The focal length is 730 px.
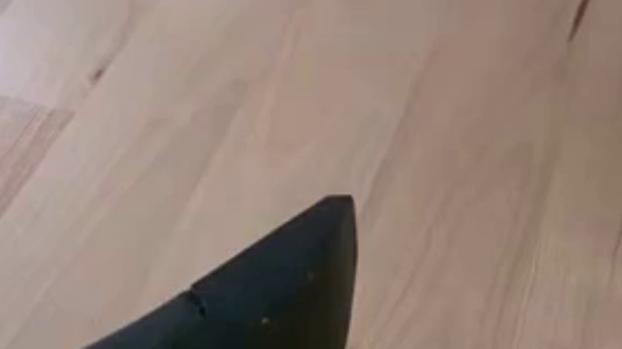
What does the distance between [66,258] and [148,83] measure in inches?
2.28

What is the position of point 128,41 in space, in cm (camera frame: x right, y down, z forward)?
(-5.7, -4.3, 24.4)

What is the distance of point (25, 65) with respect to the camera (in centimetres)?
24.6

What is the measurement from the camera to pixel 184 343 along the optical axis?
67mm

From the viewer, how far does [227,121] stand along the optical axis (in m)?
0.220

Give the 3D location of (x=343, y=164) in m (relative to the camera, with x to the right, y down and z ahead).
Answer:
(0.010, -0.003, 0.205)

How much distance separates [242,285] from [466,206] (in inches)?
4.88

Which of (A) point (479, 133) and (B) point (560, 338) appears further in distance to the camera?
(A) point (479, 133)

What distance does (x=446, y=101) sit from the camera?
21.0cm

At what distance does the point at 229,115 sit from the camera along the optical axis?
0.726 ft

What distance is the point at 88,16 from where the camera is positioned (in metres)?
0.253

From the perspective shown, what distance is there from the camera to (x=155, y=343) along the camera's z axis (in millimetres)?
67

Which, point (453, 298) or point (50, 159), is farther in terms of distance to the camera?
point (50, 159)

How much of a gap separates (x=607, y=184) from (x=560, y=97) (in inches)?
1.24

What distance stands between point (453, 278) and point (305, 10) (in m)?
0.105

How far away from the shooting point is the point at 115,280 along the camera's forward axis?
200mm

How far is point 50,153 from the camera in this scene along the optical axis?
22.5 centimetres

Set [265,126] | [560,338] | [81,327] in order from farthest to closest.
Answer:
1. [265,126]
2. [81,327]
3. [560,338]

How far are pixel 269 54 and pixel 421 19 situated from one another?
1.95 inches

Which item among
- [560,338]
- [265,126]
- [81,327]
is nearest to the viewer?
[560,338]

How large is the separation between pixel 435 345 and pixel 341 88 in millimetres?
83

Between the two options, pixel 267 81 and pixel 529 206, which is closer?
pixel 529 206

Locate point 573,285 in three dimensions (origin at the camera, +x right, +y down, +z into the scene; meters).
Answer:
(0.065, 0.028, 0.175)
